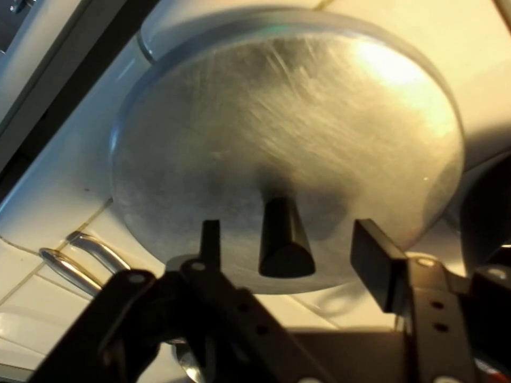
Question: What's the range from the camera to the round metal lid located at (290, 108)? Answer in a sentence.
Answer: The z-distance from the camera to the round metal lid located at (290, 108) is 14.1 cm.

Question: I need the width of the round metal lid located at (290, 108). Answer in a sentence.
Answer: Edge to edge, the round metal lid located at (290, 108) spans 14.9 cm.

